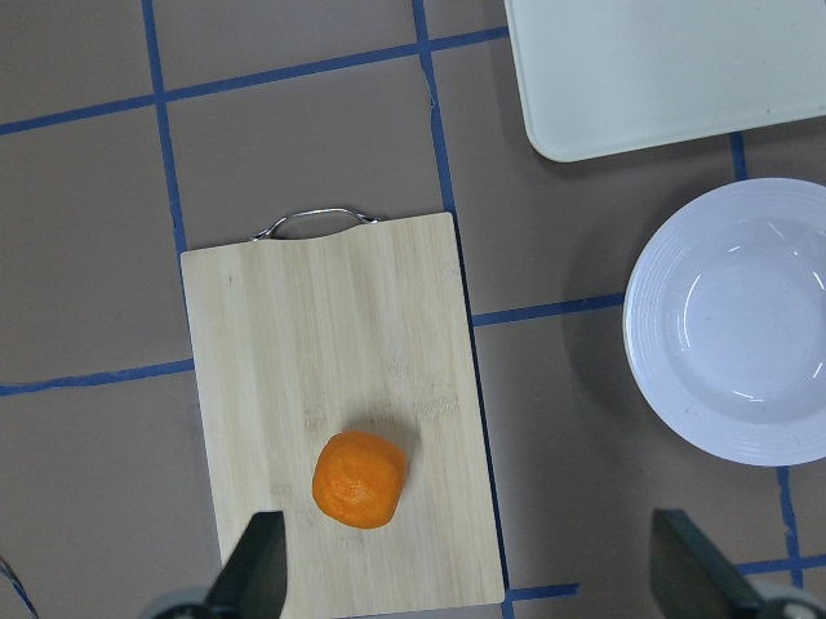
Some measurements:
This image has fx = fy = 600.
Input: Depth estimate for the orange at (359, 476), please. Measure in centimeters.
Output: 44.6 cm.
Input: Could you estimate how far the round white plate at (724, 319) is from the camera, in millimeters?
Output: 489 mm.
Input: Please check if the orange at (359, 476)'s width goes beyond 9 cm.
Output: No.
